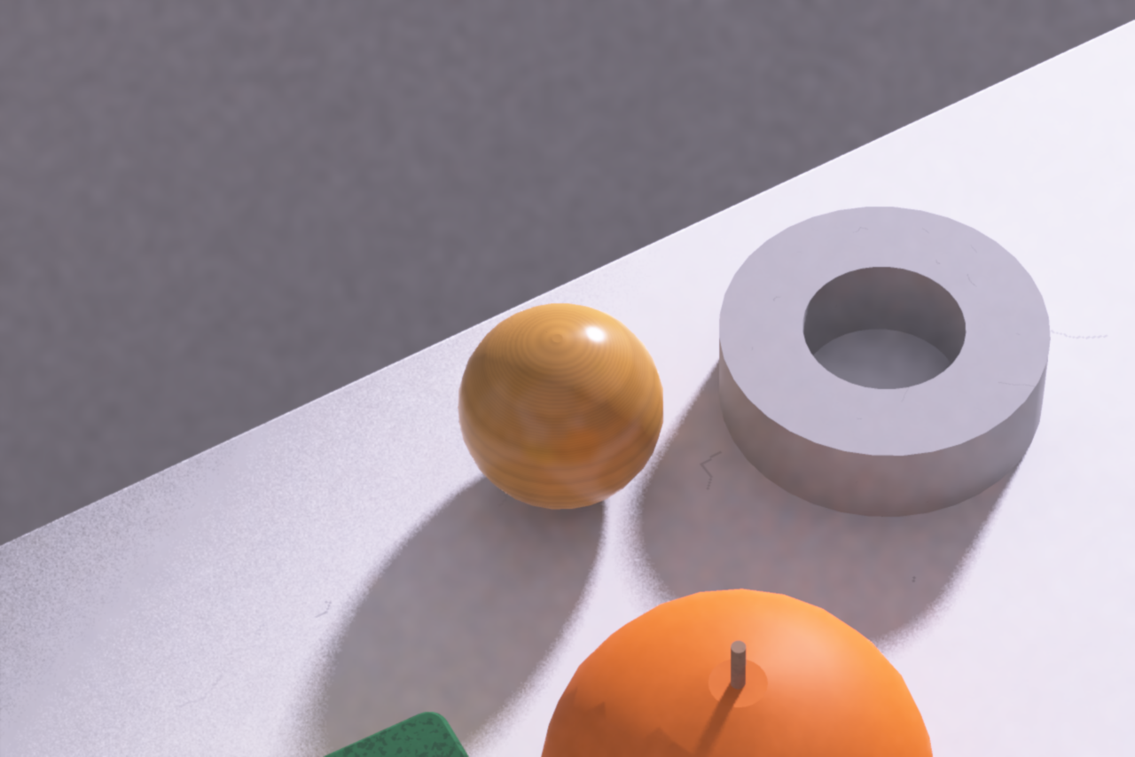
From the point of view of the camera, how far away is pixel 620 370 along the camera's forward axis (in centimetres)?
61.9

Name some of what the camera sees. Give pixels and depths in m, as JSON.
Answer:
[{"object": "ball", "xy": [560, 406], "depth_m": 0.614}]

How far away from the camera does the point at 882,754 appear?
54.0cm

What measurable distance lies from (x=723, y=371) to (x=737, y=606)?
0.10 metres

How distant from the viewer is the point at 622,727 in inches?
21.25

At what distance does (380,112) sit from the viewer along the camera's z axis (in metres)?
1.08

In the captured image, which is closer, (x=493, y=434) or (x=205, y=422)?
(x=493, y=434)

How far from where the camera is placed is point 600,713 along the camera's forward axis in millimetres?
544

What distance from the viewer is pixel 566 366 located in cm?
61.5

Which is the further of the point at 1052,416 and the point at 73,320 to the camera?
the point at 73,320

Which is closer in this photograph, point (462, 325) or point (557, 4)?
point (557, 4)

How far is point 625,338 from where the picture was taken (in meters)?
0.62

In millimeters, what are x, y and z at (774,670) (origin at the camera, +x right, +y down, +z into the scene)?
(34, 48, 541)

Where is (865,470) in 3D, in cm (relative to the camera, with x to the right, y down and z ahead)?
(5.7, 1.8, 62.8)

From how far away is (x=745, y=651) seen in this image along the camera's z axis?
0.53 meters

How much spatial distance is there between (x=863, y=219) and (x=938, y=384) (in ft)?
0.15

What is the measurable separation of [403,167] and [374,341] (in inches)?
3.18

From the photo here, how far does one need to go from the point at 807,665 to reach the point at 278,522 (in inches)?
5.52
